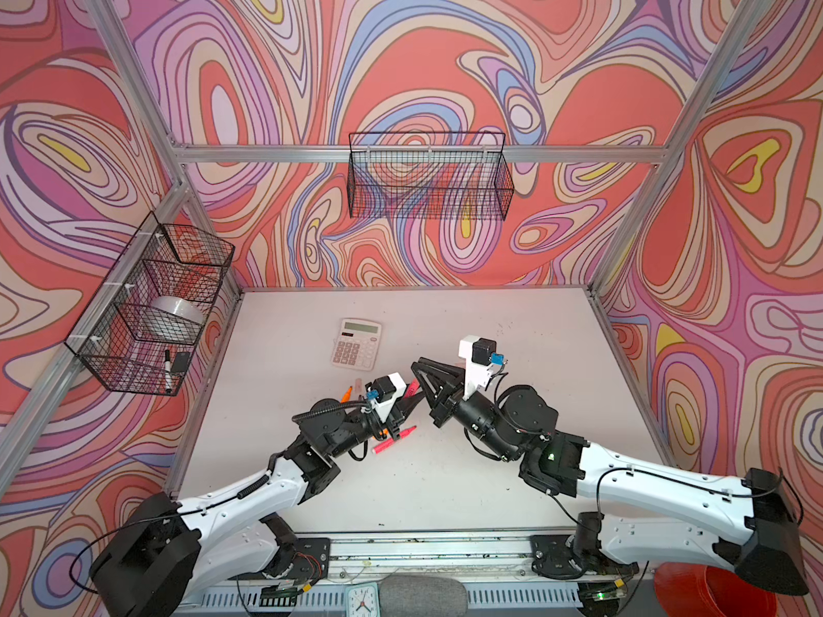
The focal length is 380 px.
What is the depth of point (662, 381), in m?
0.96
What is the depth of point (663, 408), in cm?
97.0
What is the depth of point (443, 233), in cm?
114.2
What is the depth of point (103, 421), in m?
0.71
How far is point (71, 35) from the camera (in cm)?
63.4
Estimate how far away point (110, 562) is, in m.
0.42
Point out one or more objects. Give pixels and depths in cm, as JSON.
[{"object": "aluminium base rail", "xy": [495, 569], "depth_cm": 73.8}, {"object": "silver tape roll", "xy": [193, 310], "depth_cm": 74.7}]
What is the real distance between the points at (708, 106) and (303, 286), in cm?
114.9
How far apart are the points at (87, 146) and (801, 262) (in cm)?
125.8
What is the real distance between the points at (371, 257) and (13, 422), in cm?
87.4
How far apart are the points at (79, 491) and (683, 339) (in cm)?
127.4
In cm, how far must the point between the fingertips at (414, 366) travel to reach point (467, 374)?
11.3
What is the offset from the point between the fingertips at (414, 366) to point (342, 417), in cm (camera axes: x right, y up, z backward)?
-11.3, -7.2, 5.9
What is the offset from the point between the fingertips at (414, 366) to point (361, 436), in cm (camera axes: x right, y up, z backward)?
-9.1, -12.0, -0.5
